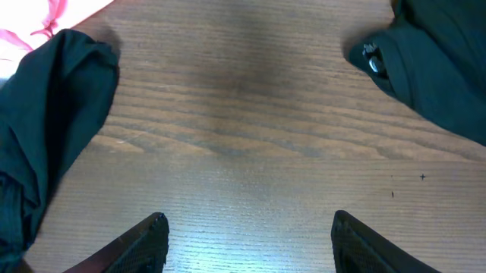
### How far forward of the tool tip is the pink garment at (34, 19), along the tool axis?
18.7 centimetres

### L/R offset to the pink garment from the tips?
left: 20.0 centimetres

### does the cloth at (426, 67) fall within 20 centimetres of gripper tips
True or false?
false

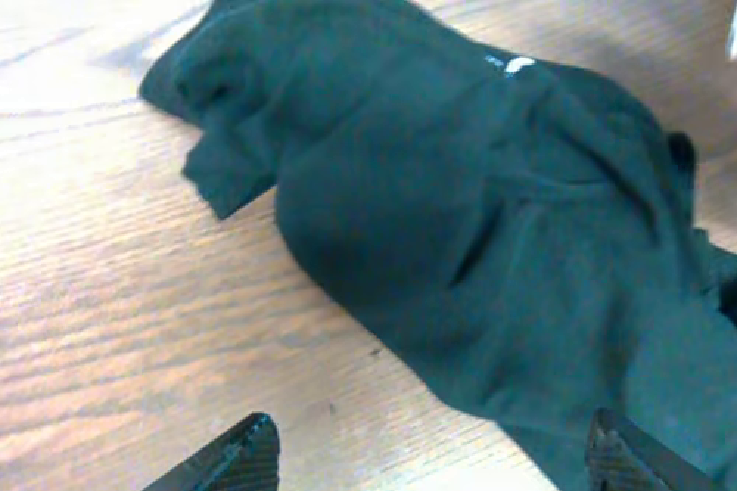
### How far forward of the tool tip is the black fabric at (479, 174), along the tool axis?
19.8 centimetres

### L/R offset to the black fabric from the tips?
right: 3.3 centimetres

